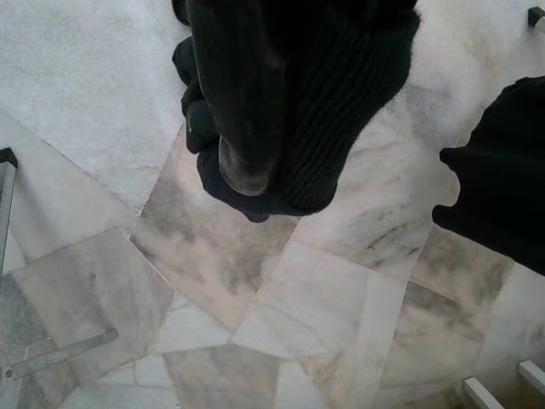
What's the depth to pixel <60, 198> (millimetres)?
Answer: It's 651 millimetres away.
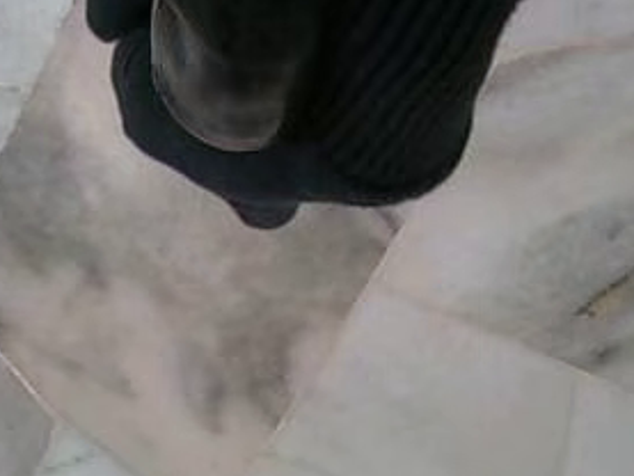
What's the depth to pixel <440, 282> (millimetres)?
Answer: It's 794 millimetres away.
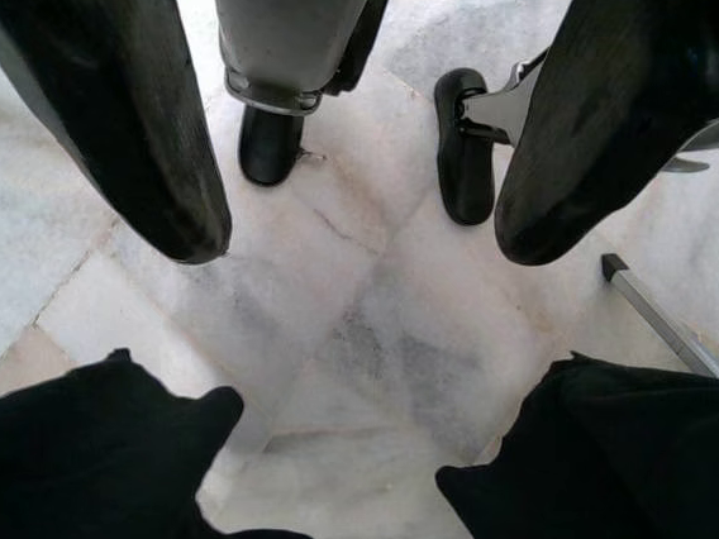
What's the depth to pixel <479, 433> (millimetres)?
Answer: It's 684 millimetres away.
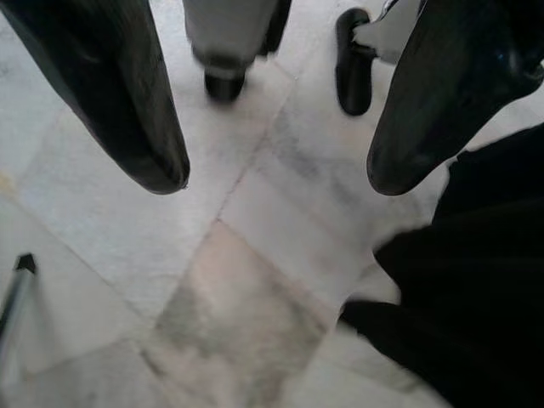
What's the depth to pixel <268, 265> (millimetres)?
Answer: It's 671 millimetres away.
